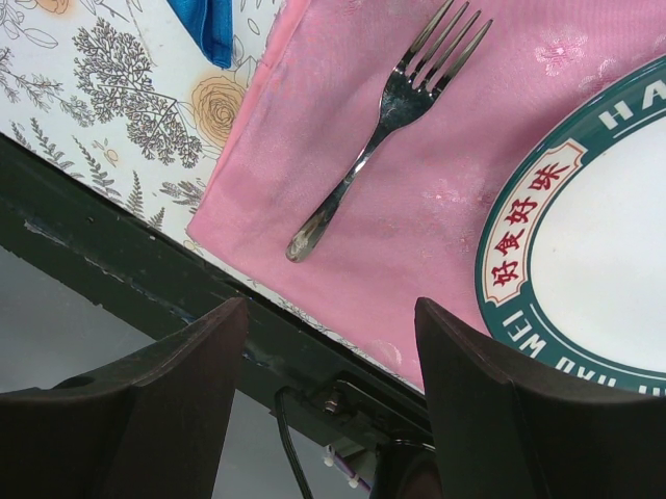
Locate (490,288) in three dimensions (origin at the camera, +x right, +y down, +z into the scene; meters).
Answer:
(0.078, 0.017, 0.202)

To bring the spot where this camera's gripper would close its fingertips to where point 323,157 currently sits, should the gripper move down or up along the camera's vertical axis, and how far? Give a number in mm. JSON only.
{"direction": "up", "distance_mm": 67}

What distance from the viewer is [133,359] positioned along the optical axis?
89mm

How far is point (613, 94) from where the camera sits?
13.8 centimetres

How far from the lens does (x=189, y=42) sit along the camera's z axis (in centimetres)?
19.6

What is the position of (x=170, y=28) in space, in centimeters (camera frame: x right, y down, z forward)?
(-7.9, -10.9, 19.5)

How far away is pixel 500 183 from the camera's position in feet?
0.61

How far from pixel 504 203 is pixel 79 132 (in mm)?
248

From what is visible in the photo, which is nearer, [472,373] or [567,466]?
[567,466]

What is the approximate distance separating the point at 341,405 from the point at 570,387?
0.29m

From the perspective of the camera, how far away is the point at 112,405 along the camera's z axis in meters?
0.06

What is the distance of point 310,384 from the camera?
34.1 centimetres

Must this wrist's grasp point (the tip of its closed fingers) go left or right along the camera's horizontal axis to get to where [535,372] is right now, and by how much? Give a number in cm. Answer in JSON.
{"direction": "right", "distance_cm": 4.1}

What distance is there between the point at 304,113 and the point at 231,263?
11.6 centimetres

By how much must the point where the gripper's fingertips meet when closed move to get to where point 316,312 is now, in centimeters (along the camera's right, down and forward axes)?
(-1.0, 1.9, 12.2)

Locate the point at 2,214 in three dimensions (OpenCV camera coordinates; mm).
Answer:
(-266, -32, 325)

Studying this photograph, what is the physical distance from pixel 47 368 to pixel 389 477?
1.402 feet

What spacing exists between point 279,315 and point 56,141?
18.6 centimetres

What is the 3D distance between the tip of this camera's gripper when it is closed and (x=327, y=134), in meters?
0.09

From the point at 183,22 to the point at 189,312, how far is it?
0.714 ft

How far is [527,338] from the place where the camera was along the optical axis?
0.22m

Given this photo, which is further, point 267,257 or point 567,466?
point 267,257

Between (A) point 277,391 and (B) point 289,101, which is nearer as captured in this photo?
(B) point 289,101

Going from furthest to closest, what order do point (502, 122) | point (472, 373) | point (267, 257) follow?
1. point (267, 257)
2. point (502, 122)
3. point (472, 373)

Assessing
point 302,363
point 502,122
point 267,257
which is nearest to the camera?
point 502,122

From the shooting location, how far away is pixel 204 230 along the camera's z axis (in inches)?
9.92

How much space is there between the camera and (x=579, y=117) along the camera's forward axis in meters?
0.14
